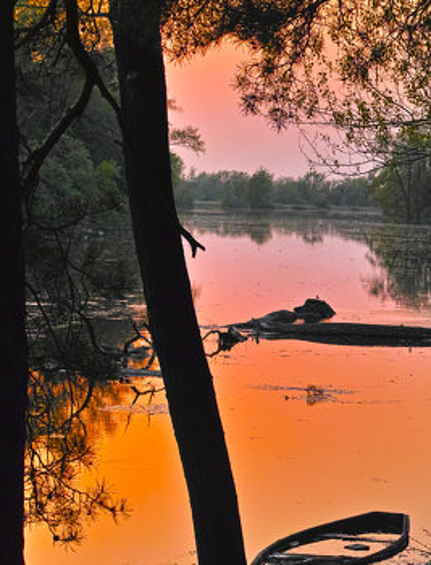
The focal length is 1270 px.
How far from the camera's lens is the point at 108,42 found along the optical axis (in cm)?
963

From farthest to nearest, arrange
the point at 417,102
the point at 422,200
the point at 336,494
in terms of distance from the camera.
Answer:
1. the point at 422,200
2. the point at 336,494
3. the point at 417,102

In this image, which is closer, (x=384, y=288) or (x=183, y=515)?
(x=183, y=515)

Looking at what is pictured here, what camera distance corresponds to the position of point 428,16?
22.9 feet

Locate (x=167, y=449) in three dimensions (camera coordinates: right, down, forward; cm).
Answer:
(-64, 221, 1690)

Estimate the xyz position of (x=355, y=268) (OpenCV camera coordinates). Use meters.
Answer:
(5.65, -0.55, 51.06)

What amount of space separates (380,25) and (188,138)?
1583 cm

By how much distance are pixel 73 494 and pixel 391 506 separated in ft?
11.2

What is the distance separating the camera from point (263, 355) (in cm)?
2634

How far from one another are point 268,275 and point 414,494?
1358 inches

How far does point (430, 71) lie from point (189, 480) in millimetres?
4114

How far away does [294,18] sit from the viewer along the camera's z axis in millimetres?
7186

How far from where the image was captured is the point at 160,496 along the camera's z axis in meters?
14.4

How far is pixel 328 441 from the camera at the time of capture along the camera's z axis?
17415mm

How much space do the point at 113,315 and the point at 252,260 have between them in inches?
1091

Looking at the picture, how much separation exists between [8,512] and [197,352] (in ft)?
21.1

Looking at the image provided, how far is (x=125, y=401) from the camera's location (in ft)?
66.3

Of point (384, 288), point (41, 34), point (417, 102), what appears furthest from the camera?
point (384, 288)

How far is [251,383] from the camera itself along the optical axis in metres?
22.6

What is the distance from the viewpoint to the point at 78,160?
5304 centimetres

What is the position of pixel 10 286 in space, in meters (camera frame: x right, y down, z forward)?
(-0.62, 0.01, 3.94)

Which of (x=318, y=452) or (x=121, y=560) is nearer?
(x=121, y=560)

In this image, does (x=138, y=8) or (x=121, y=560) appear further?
(x=121, y=560)
